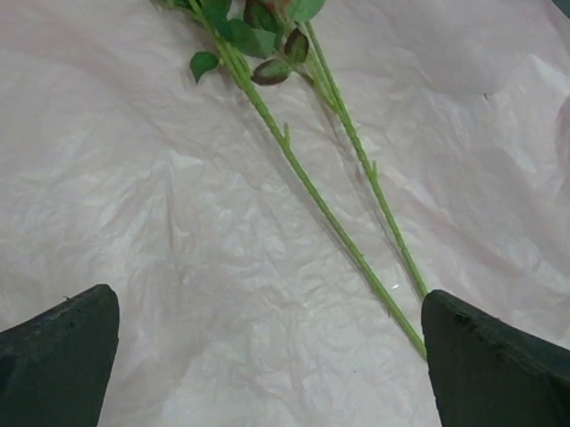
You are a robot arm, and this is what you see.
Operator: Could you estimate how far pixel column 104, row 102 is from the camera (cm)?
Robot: 32.1
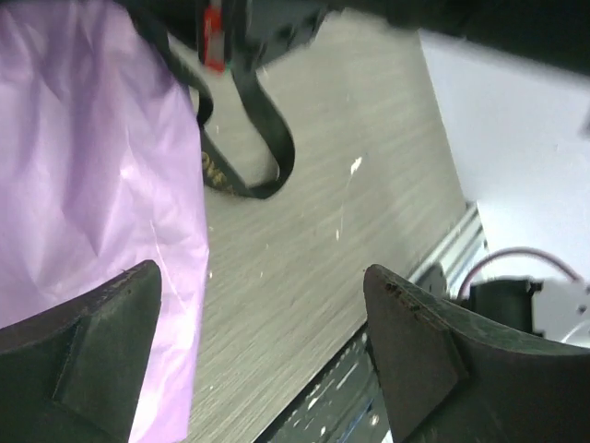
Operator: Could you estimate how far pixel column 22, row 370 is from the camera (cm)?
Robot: 6.2
